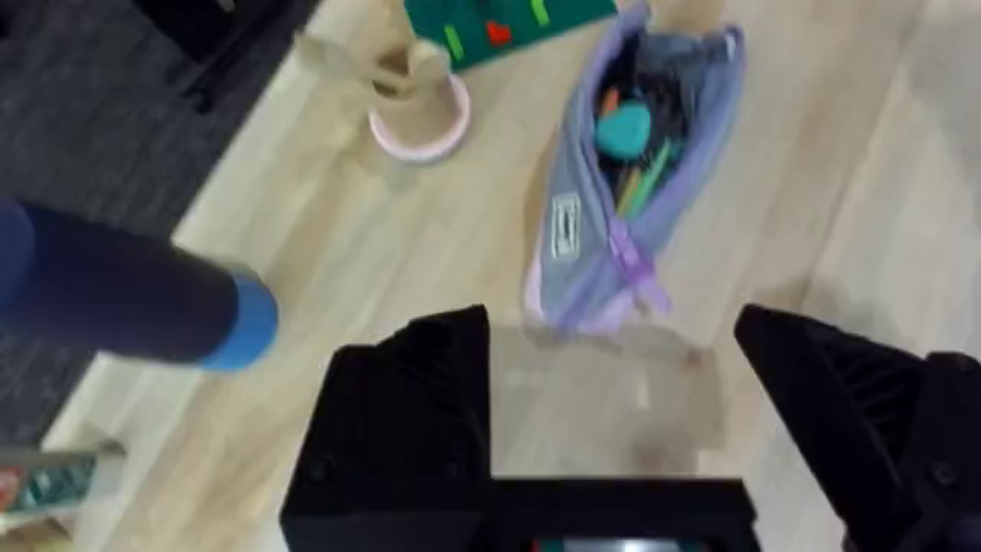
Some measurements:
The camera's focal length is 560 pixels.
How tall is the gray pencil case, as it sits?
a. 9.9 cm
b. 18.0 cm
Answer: a
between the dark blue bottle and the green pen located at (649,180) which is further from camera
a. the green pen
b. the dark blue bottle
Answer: a
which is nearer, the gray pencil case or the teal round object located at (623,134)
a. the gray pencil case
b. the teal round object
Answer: a
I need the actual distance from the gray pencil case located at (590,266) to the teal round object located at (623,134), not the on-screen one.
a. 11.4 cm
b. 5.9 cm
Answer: a
